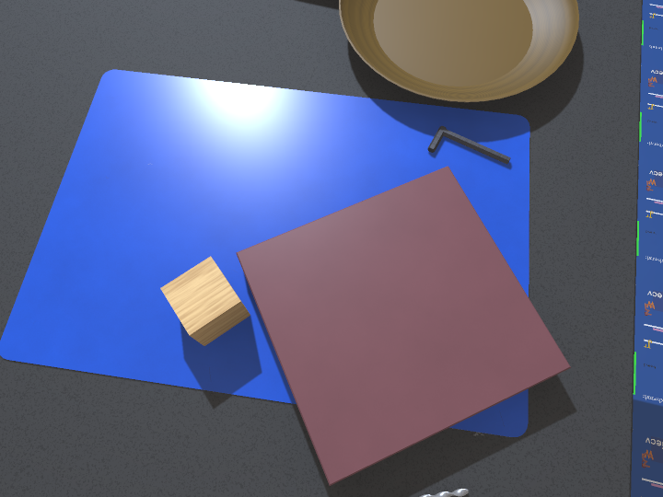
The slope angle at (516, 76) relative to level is 28°.
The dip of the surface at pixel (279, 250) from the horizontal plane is 0°.
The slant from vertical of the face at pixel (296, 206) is 90°.
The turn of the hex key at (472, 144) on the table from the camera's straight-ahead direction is 59°.
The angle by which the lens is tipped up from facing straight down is 21°.
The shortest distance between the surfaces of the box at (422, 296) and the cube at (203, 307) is 0.7 cm.
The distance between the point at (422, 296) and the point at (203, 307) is 13.9 cm.
